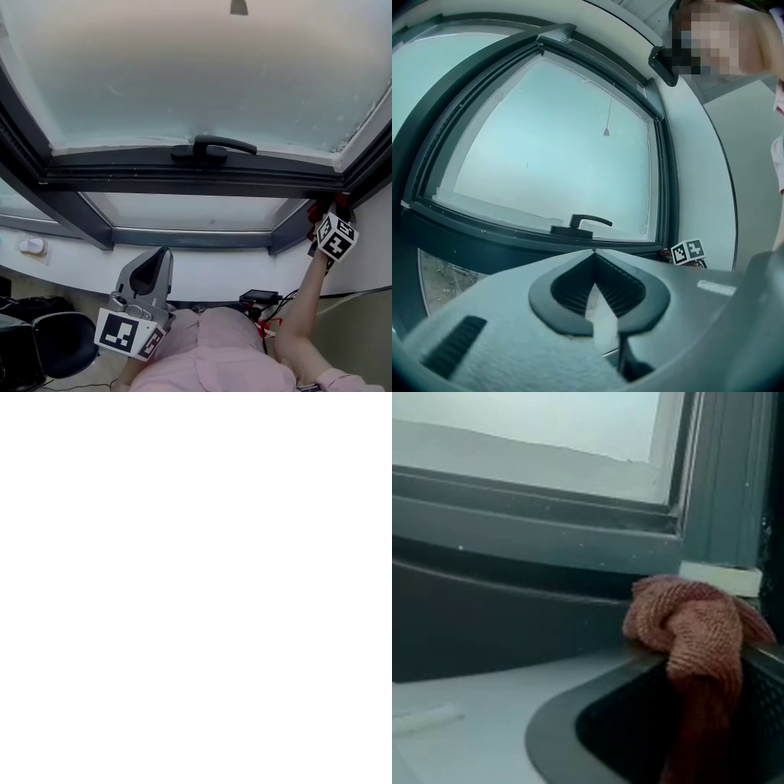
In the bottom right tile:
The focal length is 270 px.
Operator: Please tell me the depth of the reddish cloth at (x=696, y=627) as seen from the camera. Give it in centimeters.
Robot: about 8.5 cm
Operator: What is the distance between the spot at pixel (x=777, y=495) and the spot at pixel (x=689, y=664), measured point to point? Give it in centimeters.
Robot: about 7.0 cm
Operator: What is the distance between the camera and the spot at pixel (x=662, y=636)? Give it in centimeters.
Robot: about 9.4 cm
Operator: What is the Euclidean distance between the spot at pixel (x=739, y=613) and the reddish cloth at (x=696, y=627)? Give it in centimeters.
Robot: about 1.7 cm
